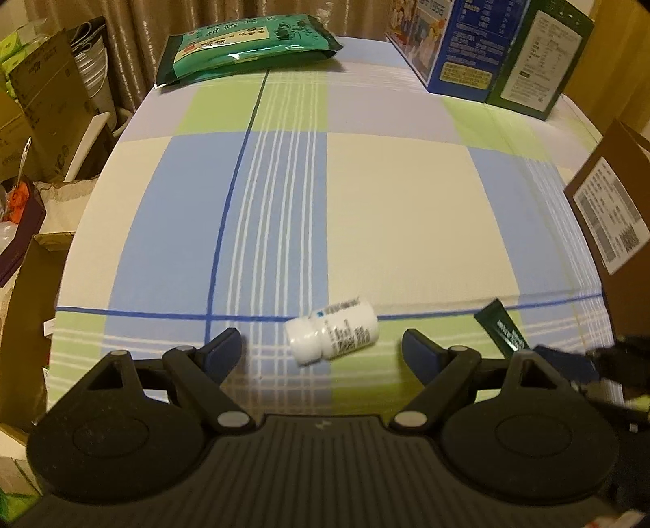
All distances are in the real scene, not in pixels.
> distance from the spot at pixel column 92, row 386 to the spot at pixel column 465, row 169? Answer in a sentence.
The 3D distance between the spot at pixel column 92, row 386 and the spot at pixel column 465, row 169 comes to 299 millimeters.
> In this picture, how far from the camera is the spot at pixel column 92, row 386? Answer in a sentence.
Measured from the camera, the spot at pixel column 92, row 386 is 65 millimeters away.
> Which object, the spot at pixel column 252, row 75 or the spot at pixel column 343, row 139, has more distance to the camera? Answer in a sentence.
Of the spot at pixel column 252, row 75 and the spot at pixel column 343, row 139, the one farther from the camera is the spot at pixel column 252, row 75.
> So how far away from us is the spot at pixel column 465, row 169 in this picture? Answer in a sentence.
As far as I can tell, the spot at pixel column 465, row 169 is 251 millimeters from the camera.
